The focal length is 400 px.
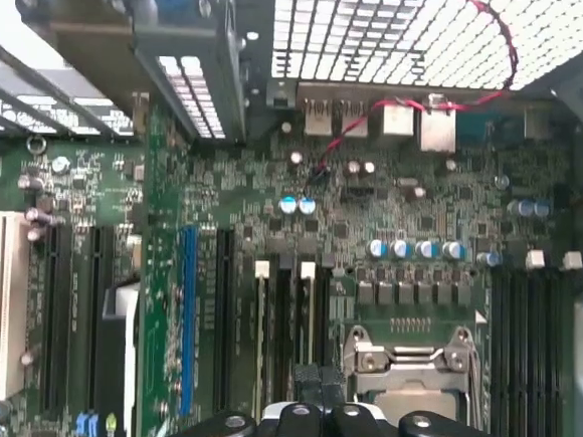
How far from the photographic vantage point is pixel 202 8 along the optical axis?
97 mm

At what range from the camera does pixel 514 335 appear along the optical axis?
0.204 meters

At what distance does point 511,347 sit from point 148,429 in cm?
18.0

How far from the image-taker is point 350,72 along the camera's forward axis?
0.544 ft

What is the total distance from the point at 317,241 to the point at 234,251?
0.042 metres

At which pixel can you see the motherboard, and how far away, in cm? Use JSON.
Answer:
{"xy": [375, 206], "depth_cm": 20.9}

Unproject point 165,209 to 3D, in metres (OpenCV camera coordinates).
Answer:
(-0.048, -0.003, 0.150)

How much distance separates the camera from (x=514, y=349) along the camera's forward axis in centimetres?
20.3

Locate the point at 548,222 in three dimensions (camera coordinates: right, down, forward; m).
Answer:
(0.140, 0.002, 0.215)

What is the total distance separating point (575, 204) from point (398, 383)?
0.134 m

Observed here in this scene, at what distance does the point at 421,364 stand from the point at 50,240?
19.1 centimetres

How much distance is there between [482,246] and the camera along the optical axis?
0.209m

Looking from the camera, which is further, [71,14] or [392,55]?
[392,55]

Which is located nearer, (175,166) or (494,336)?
(175,166)

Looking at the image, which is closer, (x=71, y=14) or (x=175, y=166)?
(x=71, y=14)

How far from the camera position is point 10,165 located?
0.197 metres

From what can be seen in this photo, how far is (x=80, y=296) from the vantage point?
195mm

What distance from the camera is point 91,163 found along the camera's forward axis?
0.200 meters
